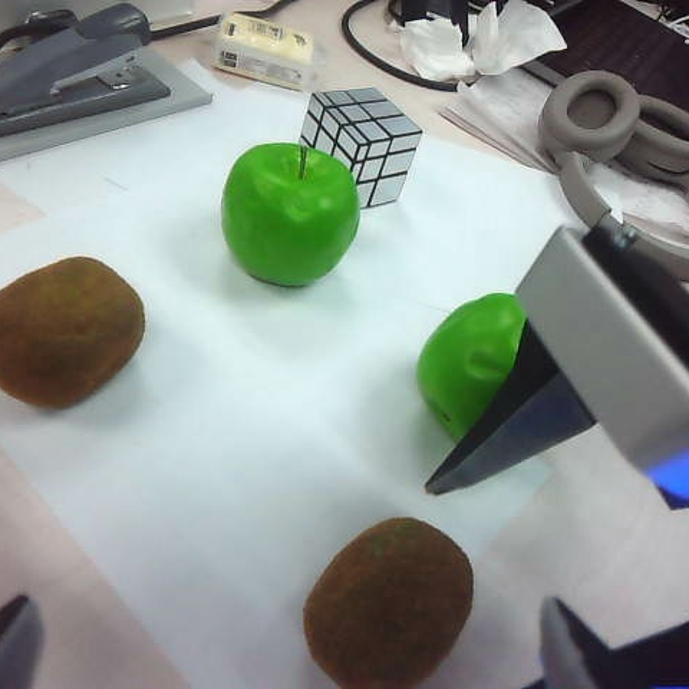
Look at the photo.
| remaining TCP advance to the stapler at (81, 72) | 38.6 cm |
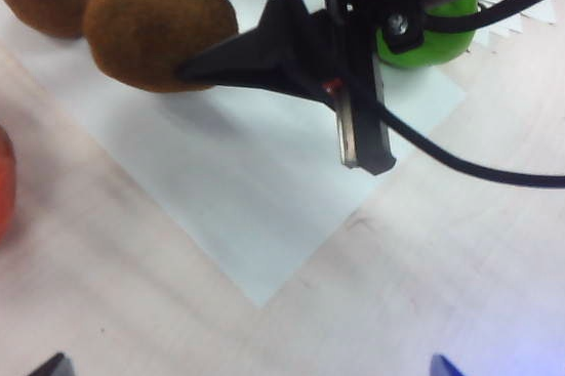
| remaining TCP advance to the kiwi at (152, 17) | 14.3 cm |
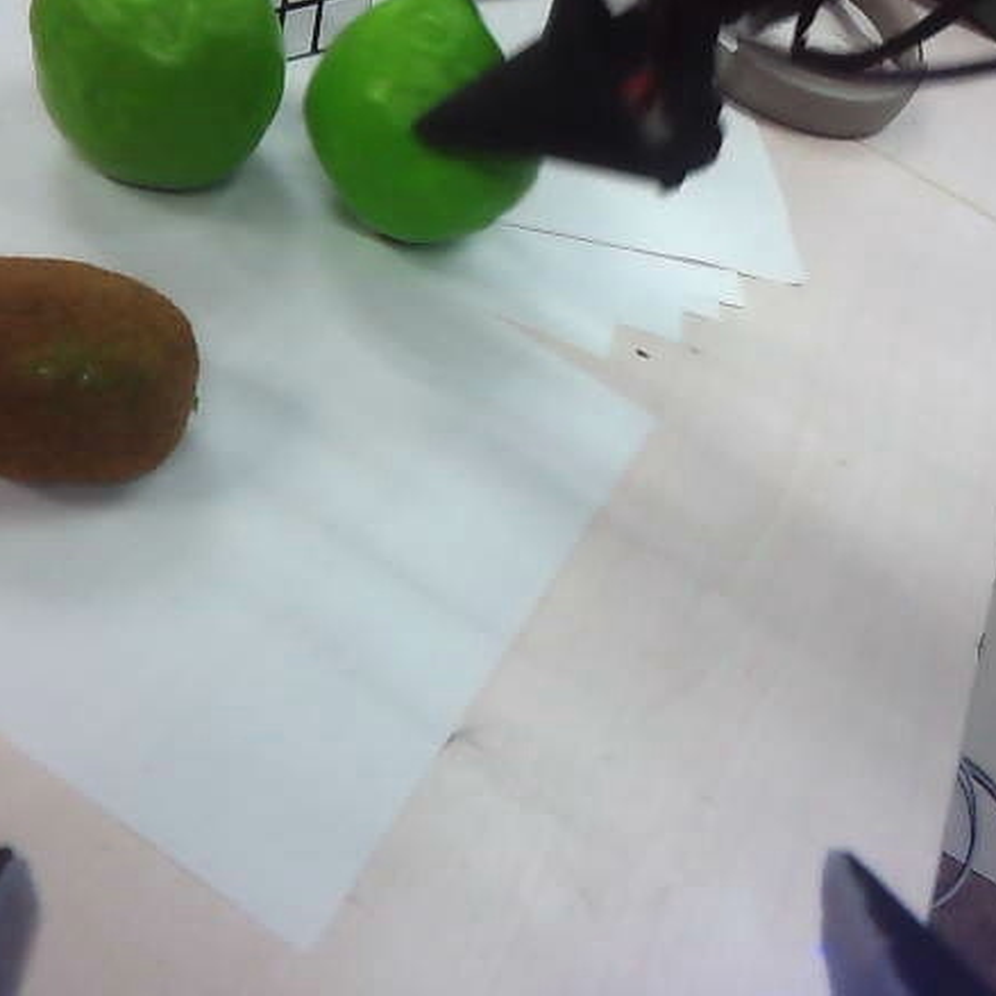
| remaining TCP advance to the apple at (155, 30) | 26.5 cm |
